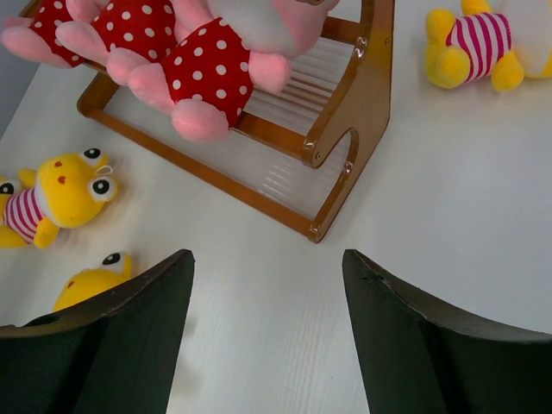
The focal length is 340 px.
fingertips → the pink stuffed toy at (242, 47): 20.0 centimetres
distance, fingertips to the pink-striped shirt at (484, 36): 39.1 centimetres
